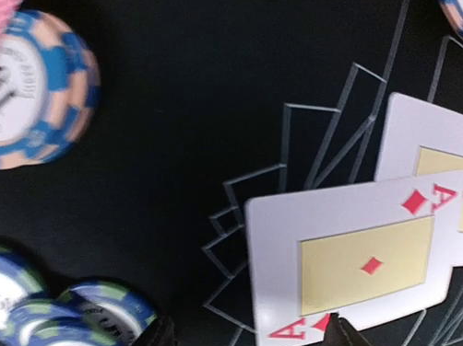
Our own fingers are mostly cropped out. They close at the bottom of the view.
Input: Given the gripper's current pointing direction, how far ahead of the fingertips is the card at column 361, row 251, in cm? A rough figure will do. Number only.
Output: 2
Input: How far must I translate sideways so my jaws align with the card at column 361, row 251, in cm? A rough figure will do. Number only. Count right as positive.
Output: +4
